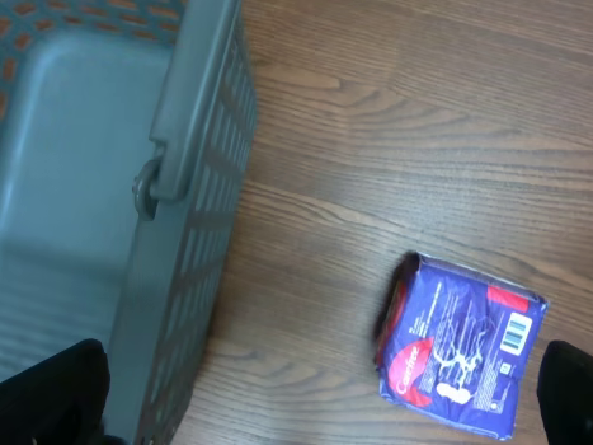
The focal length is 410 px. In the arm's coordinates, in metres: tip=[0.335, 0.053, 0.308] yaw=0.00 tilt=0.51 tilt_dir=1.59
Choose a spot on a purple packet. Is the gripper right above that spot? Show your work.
Purple packet: at (465, 318)
Going straight down, the gripper lands at: (319, 267)
Offset right in the picture ≈ 0.124 m
Offset up in the picture ≈ -0.037 m
Picture right, in the arm's axes = (cos(yaw), sin(yaw)) = (cos(0.00), sin(0.00)) = (1.000, 0.000)
Picture up, in the arm's axes = (-sin(yaw), cos(yaw)) = (0.000, 1.000)
Move = offset right · picture right + offset up · picture up = 0.124 · (1.000, 0.000) + (-0.037) · (0.000, 1.000) = (0.124, -0.037) m
New position = tip + move = (0.335, 0.053) + (0.124, -0.037) = (0.459, 0.016) m
Length of the move = √(0.124² + (-0.037)²) = 0.129 m
Lined up (within 0.02 m)? 0.129 ≥ 0.02, so no
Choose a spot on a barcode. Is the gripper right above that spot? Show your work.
Barcode: at (519, 324)
Going straight down, the gripper lands at: (319, 267)
Offset right in the picture ≈ 0.170 m
Offset up in the picture ≈ -0.043 m
Picture right, in the arm's axes = (cos(yaw), sin(yaw)) = (cos(0.00), sin(0.00)) = (1.000, 0.000)
Picture up, in the arm's axes = (-sin(yaw), cos(yaw)) = (0.000, 1.000)
Move = offset right · picture right + offset up · picture up = 0.170 · (1.000, 0.000) + (-0.043) · (0.000, 1.000) = (0.170, -0.043) m
New position = tip + move = (0.335, 0.053) + (0.170, -0.043) = (0.505, 0.010) m
Length of the move = √(0.170² + (-0.043)²) = 0.175 m
Lined up (within 0.02 m)? 0.175 ≥ 0.02, so no
